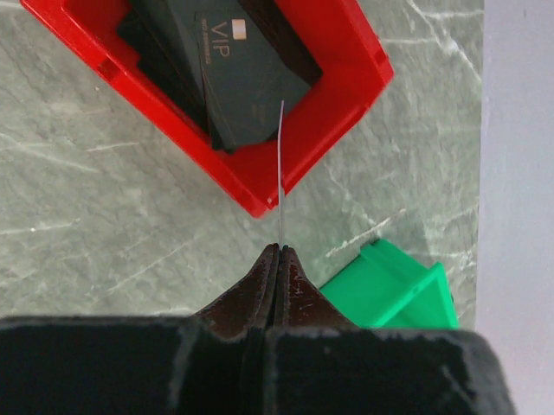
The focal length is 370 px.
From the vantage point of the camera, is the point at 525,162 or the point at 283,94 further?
the point at 525,162

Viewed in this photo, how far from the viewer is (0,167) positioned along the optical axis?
22.1 centimetres

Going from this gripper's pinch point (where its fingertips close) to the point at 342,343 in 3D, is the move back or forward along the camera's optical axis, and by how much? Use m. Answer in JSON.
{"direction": "back", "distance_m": 0.117}

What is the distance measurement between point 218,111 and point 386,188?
0.643 ft

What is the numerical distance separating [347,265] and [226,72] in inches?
9.24

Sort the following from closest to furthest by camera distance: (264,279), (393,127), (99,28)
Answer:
(264,279) → (99,28) → (393,127)

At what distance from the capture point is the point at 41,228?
244 millimetres

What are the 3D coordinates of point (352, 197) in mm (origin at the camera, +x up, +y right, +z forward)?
(10, 73, 355)

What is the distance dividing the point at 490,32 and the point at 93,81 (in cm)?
34.4

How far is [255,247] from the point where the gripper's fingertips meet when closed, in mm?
179

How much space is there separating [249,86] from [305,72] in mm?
44

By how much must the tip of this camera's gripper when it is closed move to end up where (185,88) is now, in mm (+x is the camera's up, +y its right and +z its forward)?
(94, -60, 91)

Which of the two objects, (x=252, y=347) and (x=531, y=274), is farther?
(x=531, y=274)

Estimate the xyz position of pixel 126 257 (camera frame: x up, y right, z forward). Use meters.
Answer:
(-0.036, -0.109, 0.277)

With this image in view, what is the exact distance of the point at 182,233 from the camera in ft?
0.951

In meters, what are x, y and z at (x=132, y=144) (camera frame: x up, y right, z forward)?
(0.041, -0.094, 0.248)

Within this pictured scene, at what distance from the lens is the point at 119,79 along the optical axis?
0.526 ft

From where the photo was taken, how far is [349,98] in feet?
0.861

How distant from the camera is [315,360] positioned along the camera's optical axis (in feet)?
0.104

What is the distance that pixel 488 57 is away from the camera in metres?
0.356

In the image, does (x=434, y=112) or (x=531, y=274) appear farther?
(x=531, y=274)

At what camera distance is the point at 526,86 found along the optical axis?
33.4 cm

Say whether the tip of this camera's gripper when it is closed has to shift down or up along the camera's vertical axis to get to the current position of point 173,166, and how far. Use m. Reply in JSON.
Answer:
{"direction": "up", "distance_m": 0.047}

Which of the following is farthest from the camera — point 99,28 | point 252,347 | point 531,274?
point 531,274

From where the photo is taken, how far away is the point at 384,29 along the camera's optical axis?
0.980ft

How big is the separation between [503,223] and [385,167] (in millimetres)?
200

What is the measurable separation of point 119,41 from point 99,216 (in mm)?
113
